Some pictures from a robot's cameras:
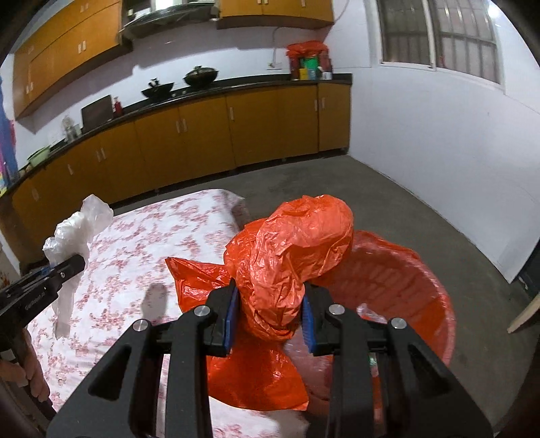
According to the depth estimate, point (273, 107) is 1.53 metres from the camera.
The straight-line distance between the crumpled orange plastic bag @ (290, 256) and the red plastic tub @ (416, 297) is 0.32 metres.
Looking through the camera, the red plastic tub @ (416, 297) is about 0.27 metres away.
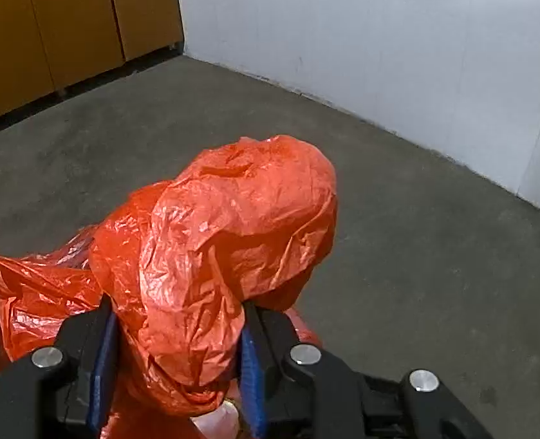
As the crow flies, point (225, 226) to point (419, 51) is 1.26 metres.
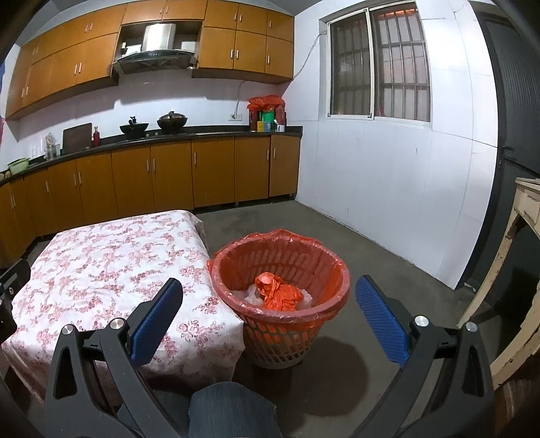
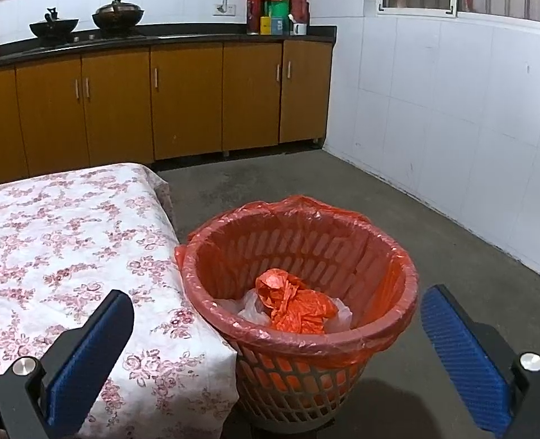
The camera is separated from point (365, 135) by 1.96 metres.
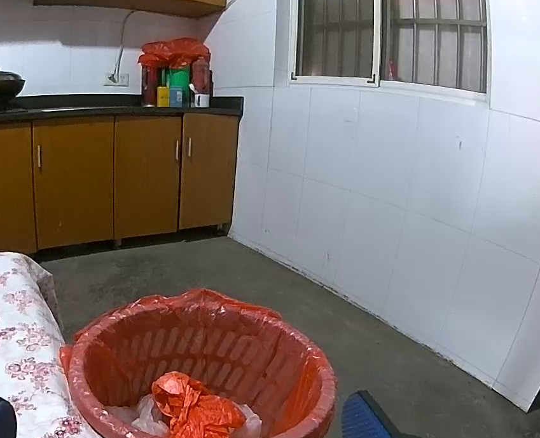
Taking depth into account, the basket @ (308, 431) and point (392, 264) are 1.35 metres apart.
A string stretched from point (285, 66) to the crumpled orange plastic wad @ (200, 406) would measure 1.94 metres.
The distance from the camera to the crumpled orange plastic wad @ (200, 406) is 0.42 metres.
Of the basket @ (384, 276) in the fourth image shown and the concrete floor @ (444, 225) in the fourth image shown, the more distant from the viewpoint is the concrete floor.
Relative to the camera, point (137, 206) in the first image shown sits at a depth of 1.53 metres.
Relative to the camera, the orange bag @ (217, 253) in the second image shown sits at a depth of 0.09 metres.
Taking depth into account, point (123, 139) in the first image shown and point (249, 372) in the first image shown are 1.80 metres apart.
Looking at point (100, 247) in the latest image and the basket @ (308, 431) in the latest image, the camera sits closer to the basket @ (308, 431) in the latest image.
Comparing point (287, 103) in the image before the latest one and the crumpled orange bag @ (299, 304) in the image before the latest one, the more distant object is point (287, 103) in the image before the latest one.
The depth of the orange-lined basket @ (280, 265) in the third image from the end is 0.55 metres.
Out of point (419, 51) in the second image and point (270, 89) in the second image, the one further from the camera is point (270, 89) in the second image.
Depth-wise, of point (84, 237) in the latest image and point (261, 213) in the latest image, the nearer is point (84, 237) in the latest image.
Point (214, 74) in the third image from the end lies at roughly 1.83 metres from the camera.
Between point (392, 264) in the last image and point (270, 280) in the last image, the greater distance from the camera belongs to point (270, 280) in the last image.
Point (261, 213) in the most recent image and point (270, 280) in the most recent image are 0.46 metres apart.
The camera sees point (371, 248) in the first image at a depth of 0.31 metres.
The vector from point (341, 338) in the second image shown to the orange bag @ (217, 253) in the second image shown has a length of 0.76 metres.
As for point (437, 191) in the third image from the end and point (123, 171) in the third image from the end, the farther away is point (123, 171) in the third image from the end.
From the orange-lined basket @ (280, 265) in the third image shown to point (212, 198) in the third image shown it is 1.56 metres.
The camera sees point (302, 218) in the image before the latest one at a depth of 0.53 metres.
